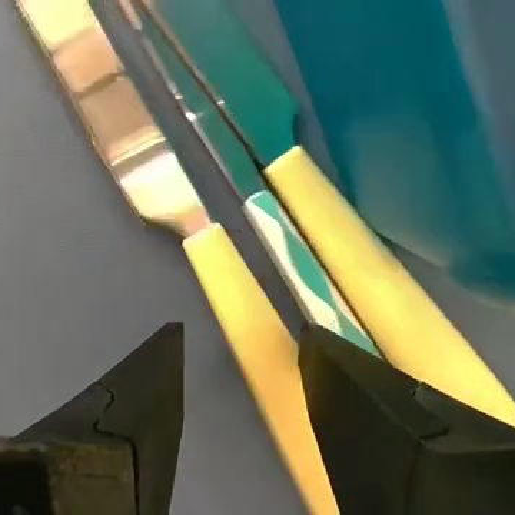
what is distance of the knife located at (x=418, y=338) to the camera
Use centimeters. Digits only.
11
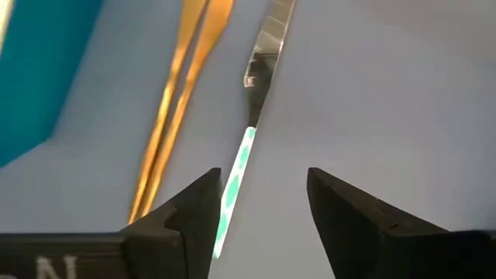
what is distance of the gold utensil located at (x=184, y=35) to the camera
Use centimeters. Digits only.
18
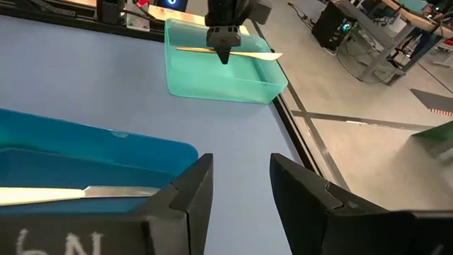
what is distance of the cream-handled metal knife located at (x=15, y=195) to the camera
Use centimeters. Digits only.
26
